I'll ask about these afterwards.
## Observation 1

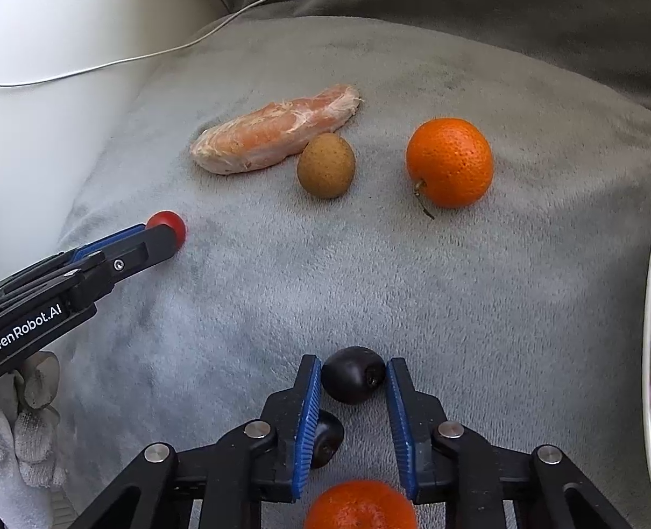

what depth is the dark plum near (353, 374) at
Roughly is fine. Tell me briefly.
Roughly 110mm from the viewpoint.
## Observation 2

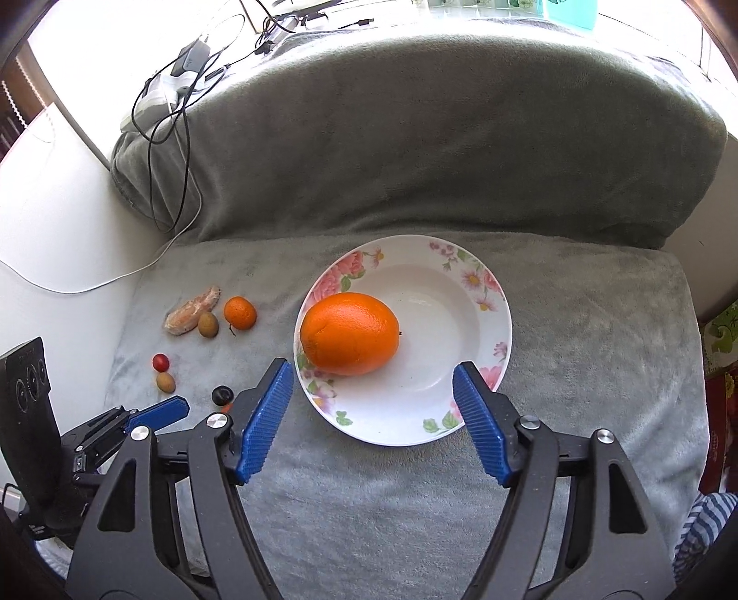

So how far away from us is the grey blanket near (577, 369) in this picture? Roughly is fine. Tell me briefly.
189mm, roughly.
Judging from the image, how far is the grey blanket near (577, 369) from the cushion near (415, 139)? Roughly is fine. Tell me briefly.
Straight line: 244mm.
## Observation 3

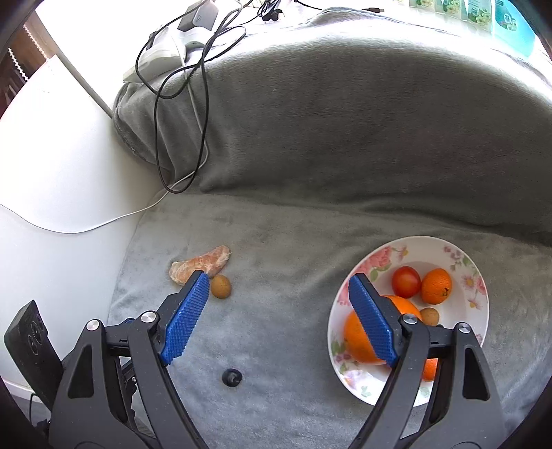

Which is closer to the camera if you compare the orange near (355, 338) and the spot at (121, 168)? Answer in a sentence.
The orange near (355, 338) is in front.
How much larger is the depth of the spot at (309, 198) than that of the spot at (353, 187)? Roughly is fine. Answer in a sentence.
My estimate is 49mm.
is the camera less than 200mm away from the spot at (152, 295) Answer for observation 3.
nope
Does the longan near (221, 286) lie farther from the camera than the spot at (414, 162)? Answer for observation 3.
yep
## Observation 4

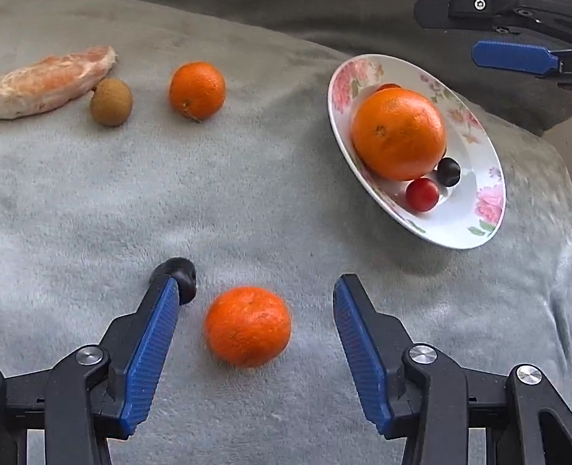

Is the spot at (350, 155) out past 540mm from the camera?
nope
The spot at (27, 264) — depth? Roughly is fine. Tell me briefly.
158mm or so.
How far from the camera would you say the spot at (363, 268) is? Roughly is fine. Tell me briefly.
Somewhere near 238mm.
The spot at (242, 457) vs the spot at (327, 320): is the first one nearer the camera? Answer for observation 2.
yep
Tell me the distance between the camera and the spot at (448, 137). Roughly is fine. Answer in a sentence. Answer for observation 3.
It's about 130mm away.
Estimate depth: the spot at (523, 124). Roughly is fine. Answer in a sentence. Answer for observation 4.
That's 445mm.
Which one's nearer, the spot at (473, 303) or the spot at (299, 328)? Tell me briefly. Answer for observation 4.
the spot at (299, 328)
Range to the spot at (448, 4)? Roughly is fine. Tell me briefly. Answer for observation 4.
Around 135mm.
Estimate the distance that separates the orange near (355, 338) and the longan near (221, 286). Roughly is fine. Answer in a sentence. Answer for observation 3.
It's about 167mm.
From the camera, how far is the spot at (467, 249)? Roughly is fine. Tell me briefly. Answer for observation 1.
Approximately 125mm.
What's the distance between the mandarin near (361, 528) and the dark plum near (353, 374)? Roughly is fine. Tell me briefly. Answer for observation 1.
Estimated: 56mm.
